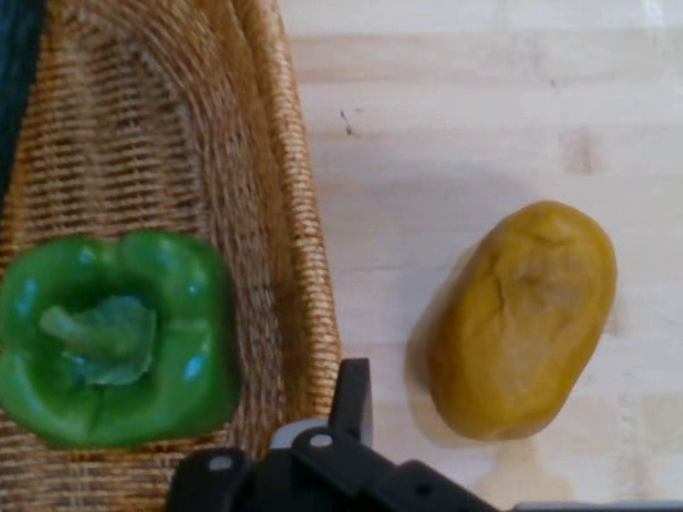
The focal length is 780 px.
Pushing it away from the image centre, which direction does the pepper at (116, 329) go: right or left?
left
Would a left-to-right scan of this photo reach the pepper at (116, 329) before the potato?
yes
